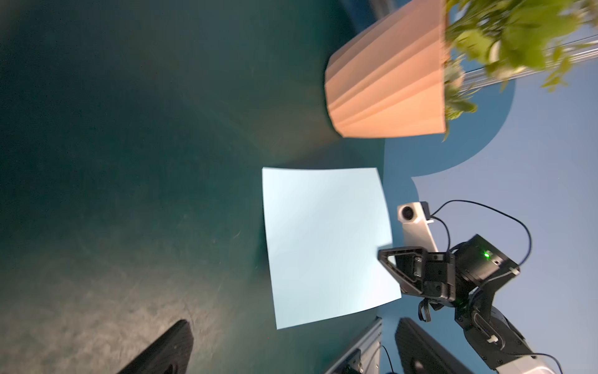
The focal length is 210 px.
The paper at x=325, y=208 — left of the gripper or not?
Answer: no
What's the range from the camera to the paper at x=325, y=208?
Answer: 30.2 centimetres
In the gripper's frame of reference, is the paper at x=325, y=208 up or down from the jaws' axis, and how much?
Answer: down by 6.2 centimetres
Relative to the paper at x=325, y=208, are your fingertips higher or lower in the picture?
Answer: lower
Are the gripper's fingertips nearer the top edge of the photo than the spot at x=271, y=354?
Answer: yes
